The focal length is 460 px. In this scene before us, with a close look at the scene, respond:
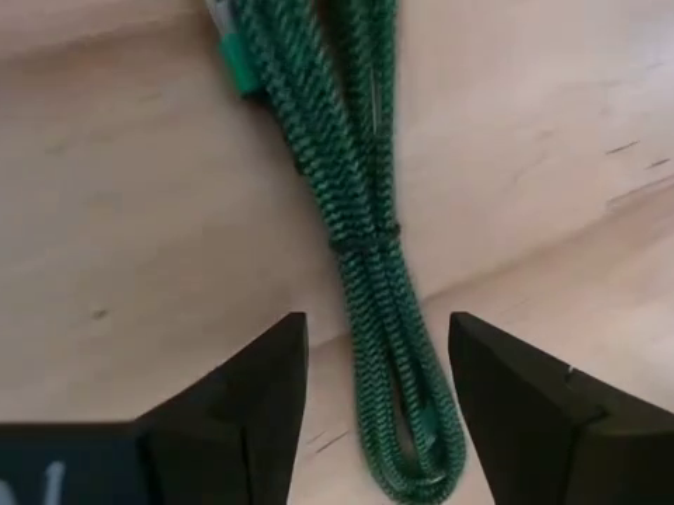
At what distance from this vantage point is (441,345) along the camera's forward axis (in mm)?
135

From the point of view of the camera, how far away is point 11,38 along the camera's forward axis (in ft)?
0.247

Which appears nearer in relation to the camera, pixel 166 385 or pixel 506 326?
pixel 166 385

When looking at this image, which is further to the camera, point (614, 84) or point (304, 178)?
point (614, 84)

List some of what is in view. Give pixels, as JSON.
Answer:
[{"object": "cable", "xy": [371, 253]}]

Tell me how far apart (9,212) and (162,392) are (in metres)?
0.048

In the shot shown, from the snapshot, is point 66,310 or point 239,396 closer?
point 239,396

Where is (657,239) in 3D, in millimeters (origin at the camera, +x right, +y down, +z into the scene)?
(121, -5, 169)

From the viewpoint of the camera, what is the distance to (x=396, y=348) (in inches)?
4.56

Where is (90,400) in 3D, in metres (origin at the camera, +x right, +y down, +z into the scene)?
(-0.053, 0.032, 0.096)

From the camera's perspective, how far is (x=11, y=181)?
0.080 m

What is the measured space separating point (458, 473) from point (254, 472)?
0.092 m

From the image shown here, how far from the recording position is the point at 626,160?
149mm

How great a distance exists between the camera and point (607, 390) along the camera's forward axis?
0.222 ft

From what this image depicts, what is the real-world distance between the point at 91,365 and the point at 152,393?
1.5 centimetres

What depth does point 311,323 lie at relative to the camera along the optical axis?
11.4 centimetres

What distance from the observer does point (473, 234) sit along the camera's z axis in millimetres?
129

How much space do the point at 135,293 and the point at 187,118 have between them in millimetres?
37
